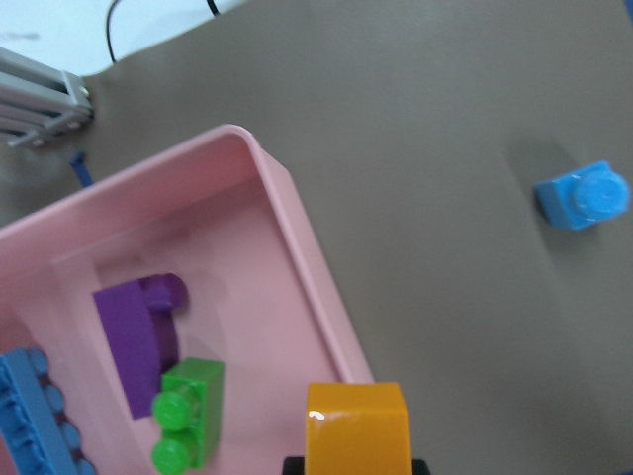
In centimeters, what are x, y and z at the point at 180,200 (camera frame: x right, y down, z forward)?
(-9.7, -2.5, 32.3)

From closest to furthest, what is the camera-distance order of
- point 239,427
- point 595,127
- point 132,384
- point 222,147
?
1. point 222,147
2. point 595,127
3. point 132,384
4. point 239,427

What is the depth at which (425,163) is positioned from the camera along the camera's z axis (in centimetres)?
31.4

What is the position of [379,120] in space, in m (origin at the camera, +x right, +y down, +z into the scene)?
(0.043, -0.080, 0.317)

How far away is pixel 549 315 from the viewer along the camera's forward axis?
12.04 inches

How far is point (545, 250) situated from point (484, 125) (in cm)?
9.3

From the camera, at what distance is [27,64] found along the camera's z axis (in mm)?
290

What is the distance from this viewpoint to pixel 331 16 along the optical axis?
31.9 cm

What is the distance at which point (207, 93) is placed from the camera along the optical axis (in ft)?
1.104

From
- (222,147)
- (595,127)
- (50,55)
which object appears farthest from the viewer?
(50,55)

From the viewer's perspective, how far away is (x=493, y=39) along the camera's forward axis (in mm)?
303

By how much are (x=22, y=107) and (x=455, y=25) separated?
29.3cm

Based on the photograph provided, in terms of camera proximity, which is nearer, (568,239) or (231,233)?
(568,239)

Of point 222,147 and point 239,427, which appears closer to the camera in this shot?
point 222,147

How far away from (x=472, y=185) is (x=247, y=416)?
0.771 ft

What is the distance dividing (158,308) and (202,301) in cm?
3.3

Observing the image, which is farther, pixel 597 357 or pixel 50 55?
pixel 50 55

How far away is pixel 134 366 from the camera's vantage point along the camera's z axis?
32.4 cm

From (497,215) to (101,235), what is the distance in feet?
0.936

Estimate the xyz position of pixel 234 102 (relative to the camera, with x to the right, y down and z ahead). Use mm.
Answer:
(-60, -97, 333)

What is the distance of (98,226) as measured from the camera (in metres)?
0.314

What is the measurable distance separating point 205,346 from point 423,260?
6.92 inches

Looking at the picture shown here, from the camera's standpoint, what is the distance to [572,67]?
0.970 feet
